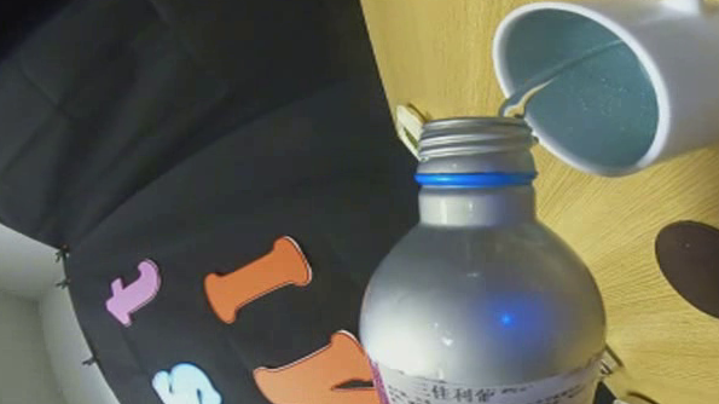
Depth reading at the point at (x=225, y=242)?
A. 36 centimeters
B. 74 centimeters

B

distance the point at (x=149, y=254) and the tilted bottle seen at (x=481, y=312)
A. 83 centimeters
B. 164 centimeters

A

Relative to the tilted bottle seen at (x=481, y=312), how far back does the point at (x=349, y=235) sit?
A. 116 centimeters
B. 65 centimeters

B

